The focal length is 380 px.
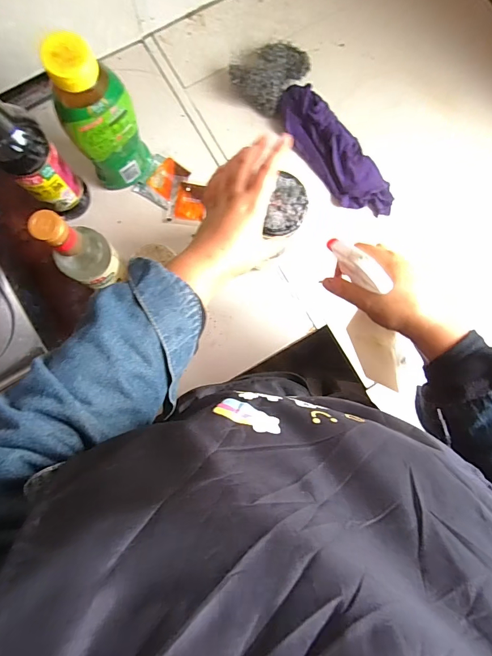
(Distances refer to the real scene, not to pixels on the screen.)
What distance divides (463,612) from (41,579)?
16.7 centimetres

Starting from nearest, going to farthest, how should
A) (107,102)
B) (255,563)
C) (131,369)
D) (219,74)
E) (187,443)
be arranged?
(255,563) < (187,443) < (131,369) < (107,102) < (219,74)

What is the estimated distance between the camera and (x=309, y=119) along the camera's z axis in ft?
2.023

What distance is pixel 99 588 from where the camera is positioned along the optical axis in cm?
13.7

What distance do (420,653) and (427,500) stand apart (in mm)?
84

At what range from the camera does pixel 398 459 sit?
8.93 inches

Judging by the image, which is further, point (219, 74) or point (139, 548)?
point (219, 74)

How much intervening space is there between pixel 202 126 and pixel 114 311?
17.97 inches

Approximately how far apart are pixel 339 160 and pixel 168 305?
0.443 metres

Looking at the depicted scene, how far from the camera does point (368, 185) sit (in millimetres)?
603

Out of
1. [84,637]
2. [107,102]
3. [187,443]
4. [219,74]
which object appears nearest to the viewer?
[84,637]

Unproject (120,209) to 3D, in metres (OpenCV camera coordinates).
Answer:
(-0.204, -0.193, 0.618)

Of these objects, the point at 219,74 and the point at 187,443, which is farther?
the point at 219,74

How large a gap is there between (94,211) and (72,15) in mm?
286

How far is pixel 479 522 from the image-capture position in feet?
0.641

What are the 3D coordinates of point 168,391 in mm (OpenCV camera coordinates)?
(-72, 59, 353)

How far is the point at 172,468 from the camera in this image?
18.2 centimetres

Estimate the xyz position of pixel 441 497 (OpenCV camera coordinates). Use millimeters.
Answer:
(106, 92, 206)

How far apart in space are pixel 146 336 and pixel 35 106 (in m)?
0.546

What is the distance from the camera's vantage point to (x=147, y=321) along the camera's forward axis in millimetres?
318

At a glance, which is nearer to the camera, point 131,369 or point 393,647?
point 393,647

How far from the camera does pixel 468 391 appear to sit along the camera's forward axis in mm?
337

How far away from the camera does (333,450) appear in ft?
0.752
